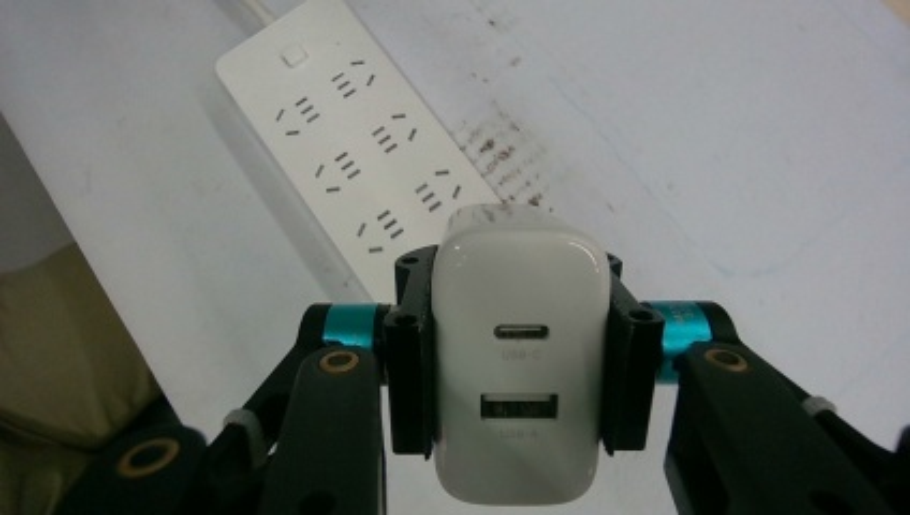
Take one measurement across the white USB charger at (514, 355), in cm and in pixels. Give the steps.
Physical size ≈ 3.0 cm
Opposite edges: (436, 355), (604, 355)
Size in the image = 604 - 436 = 168 px
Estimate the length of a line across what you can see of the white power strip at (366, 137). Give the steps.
Physical size ≈ 8.6 cm
Opposite edges: (294, 187), (422, 100)
Size in the image = sqrt((422 - 294)^2 + (187 - 100)^2) = 155 px
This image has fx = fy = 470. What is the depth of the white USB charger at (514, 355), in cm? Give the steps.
Distance = focal length * physical size / size in the image = 470 * 3.0 / 168 = 8.4 cm
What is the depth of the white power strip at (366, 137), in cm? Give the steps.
Distance = focal length * physical size / size in the image = 470 * 8.6 / 155 = 26.1 cm
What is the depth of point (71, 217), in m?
0.29
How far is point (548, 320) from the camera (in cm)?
8.2
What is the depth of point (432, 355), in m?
0.09
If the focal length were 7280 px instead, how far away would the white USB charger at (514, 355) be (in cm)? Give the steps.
Distance = focal length * physical size / size in the image = 7280 * 3.0 / 168 = 130.0 cm
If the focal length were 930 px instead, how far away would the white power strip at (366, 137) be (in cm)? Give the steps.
Distance = focal length * physical size / size in the image = 930 * 8.6 / 155 = 51.6 cm
